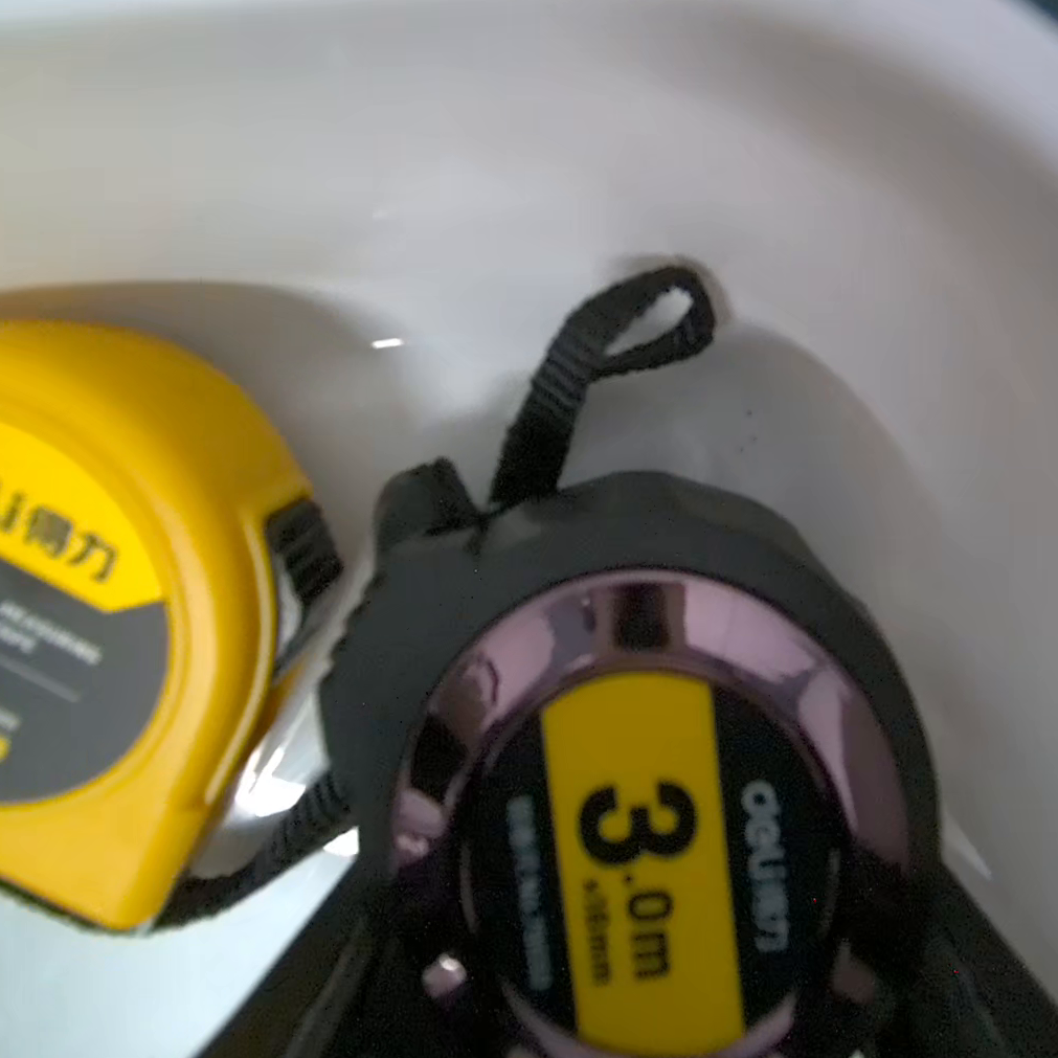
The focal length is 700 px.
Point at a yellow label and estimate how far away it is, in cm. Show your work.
Location: (631, 733)
Edges: (560, 874), (727, 857)
Span in pixels = sqrt((727 - 560)**2 + (874 - 857)**2) = 168 px
True span ~ 1.5 cm
Depth = focal length * true span / span in pixels = 700 * 1.5 / 168 = 6.2 cm
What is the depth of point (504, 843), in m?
0.064
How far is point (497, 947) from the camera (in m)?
0.065
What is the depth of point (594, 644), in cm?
6.4
